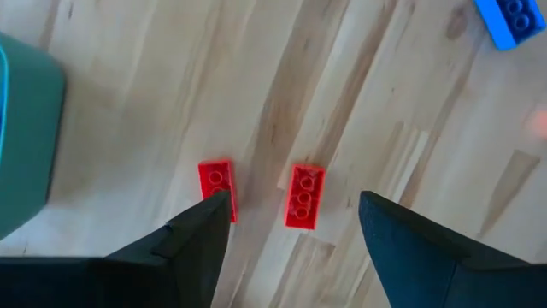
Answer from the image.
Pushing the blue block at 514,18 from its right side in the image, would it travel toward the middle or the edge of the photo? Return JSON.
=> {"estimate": "the middle"}
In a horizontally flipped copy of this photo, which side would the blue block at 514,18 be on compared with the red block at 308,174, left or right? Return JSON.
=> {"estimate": "left"}
